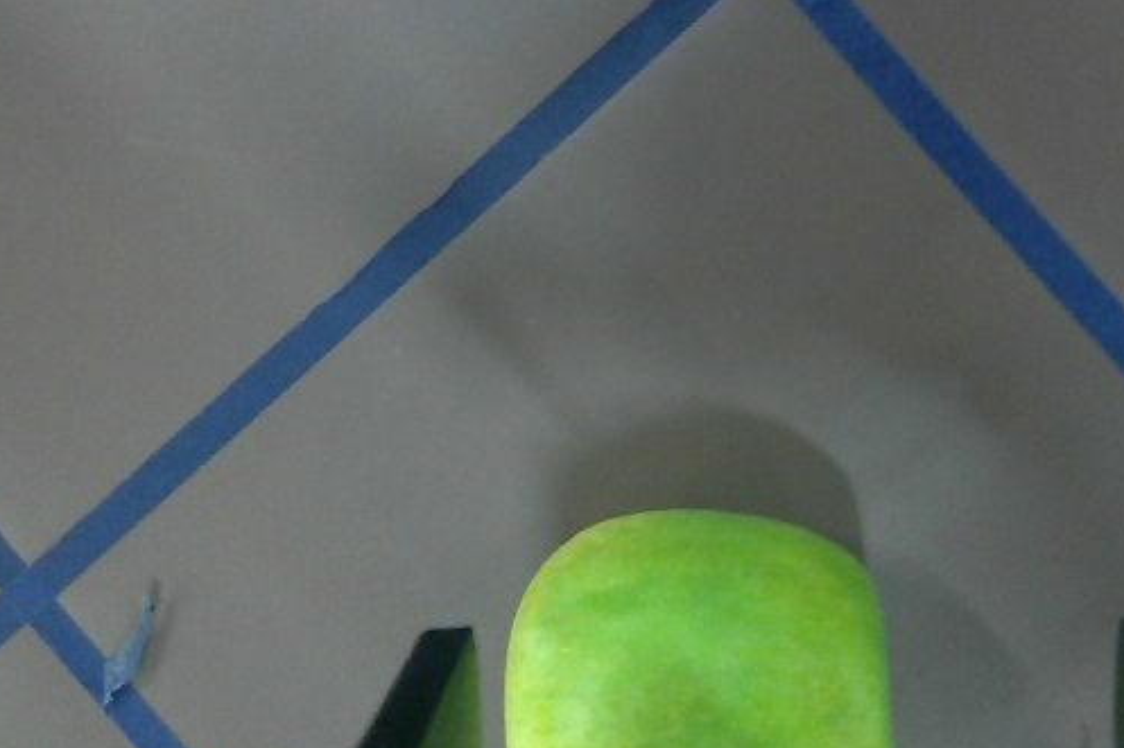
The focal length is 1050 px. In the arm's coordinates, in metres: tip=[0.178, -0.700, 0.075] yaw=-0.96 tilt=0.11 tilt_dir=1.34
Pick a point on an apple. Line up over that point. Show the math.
Apple: pixel (699, 670)
Going straight down, the gripper lands at: (792, 552)
Gap right in the image: about -0.018 m
Gap up in the image: about -0.017 m
Image right, in the arm's axes = (cos(yaw), sin(yaw)) = (cos(-0.96), sin(-0.96)) = (0.574, -0.819)
Image up, in the arm's axes = (-sin(yaw), cos(yaw)) = (0.819, 0.574)
Move = gap right * image right + gap up * image up = -0.018 * (0.574, -0.819) + (-0.017) * (0.819, 0.574) = (-0.024, 0.005) m
New position = tip + move = (0.178, -0.700) + (-0.024, 0.005) = (0.154, -0.695) m
Length of the move = sqrt((-0.024)^2 + 0.005^2) = 0.025 m
Lined up before the move (within 0.02 m)? 0.025 >= 0.02, so no
